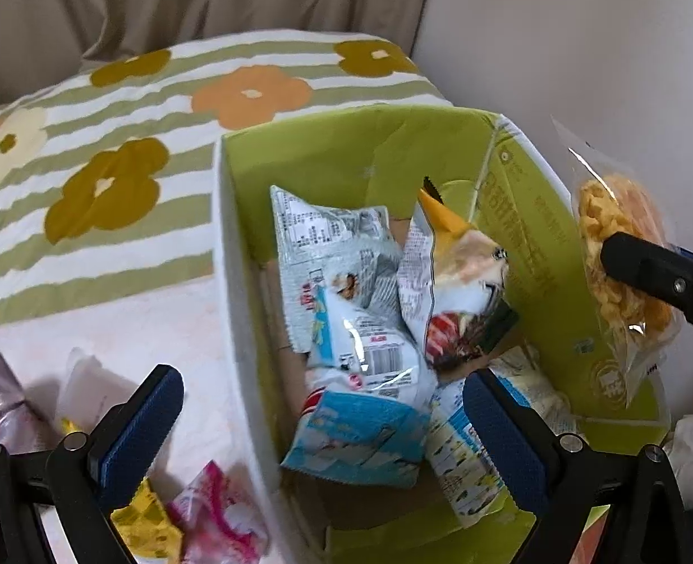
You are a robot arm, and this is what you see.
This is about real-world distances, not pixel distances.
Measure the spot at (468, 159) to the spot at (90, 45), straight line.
The distance is about 133.8 centimeters.
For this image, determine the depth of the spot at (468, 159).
I'd say 30.2 centimeters.
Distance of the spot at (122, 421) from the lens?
Maybe 7.0 centimeters.
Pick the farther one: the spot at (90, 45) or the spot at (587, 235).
The spot at (90, 45) is the more distant one.
